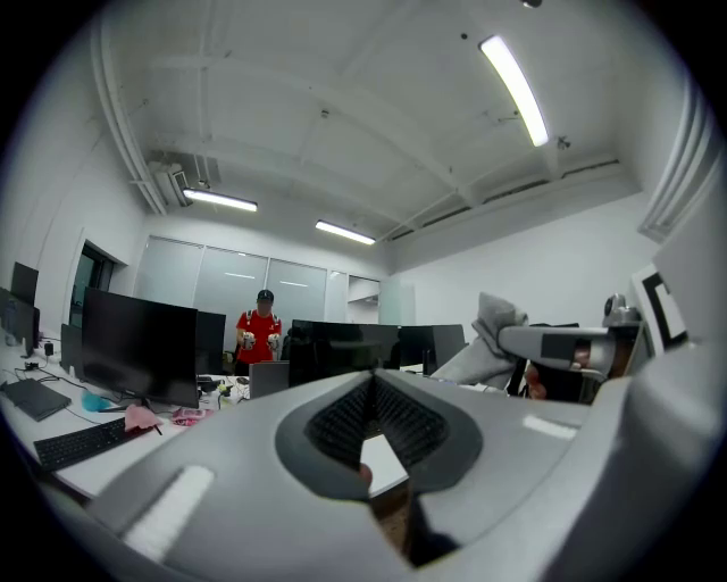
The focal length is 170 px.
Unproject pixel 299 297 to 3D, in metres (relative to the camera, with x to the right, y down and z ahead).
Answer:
(-1.253, 0.175, 3.117)

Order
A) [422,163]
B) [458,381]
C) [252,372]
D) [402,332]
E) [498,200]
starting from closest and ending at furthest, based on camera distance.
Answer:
[458,381] → [252,372] → [402,332] → [422,163] → [498,200]

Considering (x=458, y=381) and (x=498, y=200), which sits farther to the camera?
(x=498, y=200)

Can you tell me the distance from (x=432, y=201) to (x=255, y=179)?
3445 mm

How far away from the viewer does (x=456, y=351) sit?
1.353m

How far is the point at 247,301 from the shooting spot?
2.582 meters

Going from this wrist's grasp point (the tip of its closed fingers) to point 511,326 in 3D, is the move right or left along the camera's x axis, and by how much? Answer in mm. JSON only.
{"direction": "right", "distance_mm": 141}

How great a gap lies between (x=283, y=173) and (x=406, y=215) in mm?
2596

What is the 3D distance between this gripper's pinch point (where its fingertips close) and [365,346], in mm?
758

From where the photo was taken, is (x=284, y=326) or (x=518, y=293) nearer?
(x=518, y=293)

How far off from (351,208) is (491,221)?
2.759 meters

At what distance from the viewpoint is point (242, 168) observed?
2229 millimetres

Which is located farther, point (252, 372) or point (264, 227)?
point (264, 227)

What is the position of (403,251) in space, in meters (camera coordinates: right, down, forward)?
(0.981, -0.931, 4.277)

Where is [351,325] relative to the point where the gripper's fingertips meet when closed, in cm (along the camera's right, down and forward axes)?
(-7.4, 12.6, 69.3)

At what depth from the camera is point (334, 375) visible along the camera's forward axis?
0.720 metres

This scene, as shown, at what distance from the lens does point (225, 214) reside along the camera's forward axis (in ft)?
8.261

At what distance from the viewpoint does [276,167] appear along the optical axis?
2.147 meters

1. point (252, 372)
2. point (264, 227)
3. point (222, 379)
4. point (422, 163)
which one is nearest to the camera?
point (252, 372)

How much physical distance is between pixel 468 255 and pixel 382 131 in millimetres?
2387

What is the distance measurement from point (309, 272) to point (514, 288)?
11.697 ft

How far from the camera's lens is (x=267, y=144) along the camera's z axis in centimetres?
188.4

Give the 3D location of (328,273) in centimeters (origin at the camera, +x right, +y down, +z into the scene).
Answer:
(-77.0, -30.9, 354.2)

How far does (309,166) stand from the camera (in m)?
2.396

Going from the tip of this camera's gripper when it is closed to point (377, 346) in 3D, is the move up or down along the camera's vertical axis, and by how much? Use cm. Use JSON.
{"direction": "down", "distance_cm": 25.3}

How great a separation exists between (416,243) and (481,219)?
1.571 meters

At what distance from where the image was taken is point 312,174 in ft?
8.076
